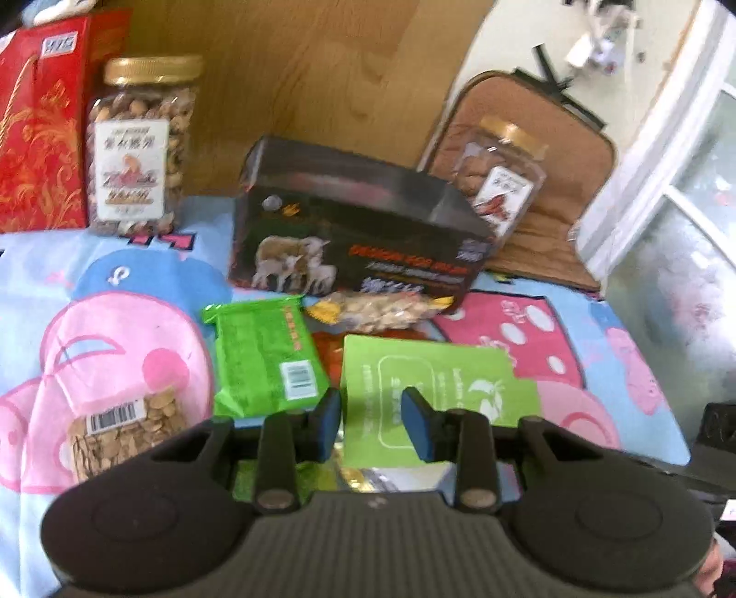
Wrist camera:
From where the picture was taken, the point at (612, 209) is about 531 millimeters away.
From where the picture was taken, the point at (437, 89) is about 355 millimeters away.
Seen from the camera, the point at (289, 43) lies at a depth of 269 millimeters.
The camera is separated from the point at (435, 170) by 431 millimeters.
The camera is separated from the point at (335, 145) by 384 millimeters.
